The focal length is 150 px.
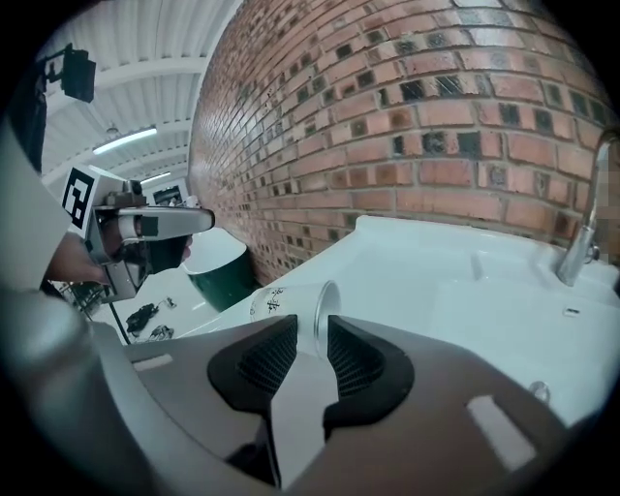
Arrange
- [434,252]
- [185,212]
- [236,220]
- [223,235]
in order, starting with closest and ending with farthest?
[185,212] < [434,252] < [236,220] < [223,235]

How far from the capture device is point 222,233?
5.429 ft

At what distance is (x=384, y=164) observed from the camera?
0.297 metres

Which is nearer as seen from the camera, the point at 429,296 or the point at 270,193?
the point at 429,296

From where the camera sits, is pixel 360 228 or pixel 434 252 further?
pixel 360 228

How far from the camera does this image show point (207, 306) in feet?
4.079

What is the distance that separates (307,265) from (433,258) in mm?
232

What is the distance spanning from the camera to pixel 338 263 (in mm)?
262

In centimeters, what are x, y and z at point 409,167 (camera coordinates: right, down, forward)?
(21.5, -17.0, 26.2)

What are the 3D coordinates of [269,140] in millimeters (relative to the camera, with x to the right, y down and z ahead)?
(-177, -445, 535)

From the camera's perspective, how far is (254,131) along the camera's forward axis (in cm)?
58.2

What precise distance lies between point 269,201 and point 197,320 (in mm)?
1346

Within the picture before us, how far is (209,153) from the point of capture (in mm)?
1249

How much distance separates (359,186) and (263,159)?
1.656 ft

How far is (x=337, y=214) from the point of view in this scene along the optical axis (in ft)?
1.499

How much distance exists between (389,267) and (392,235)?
0.093 metres

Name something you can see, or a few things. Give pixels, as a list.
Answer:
- ribbed ceiling [145,58]

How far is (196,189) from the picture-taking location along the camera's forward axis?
3.085m
